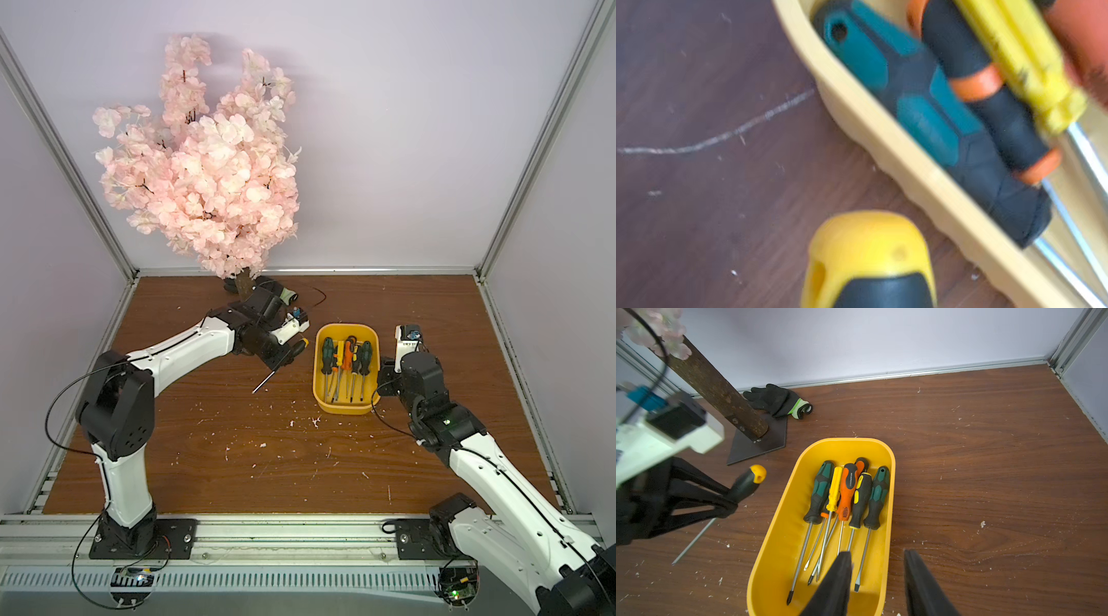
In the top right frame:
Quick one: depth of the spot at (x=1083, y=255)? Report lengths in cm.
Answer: 16.9 cm
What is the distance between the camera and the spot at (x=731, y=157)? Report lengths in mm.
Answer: 171 mm
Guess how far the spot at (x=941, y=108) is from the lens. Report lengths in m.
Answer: 0.149 m
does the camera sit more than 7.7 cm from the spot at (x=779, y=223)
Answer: yep
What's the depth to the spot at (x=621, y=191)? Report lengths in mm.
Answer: 164 mm
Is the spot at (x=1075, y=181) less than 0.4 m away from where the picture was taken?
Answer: yep
